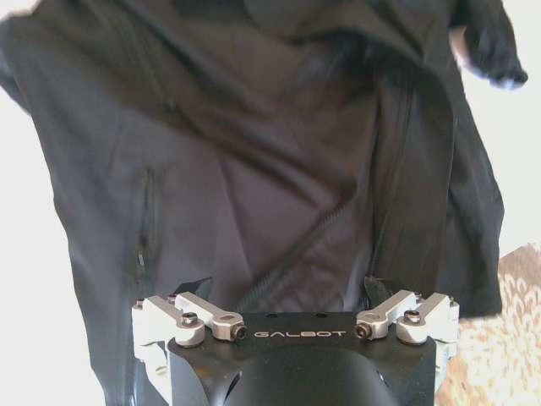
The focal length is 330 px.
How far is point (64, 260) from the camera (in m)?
0.267
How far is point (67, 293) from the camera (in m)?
0.266
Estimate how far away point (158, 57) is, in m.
0.277
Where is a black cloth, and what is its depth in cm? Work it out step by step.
Location: (284, 151)
Opposite edges: (55, 203), (501, 203)
Span in pixels = 501 - 55 = 446 px
Real span ≈ 40.5 cm
Depth = focal length × real span / span in pixels = 330 × 40.5 / 446 = 30.0 cm
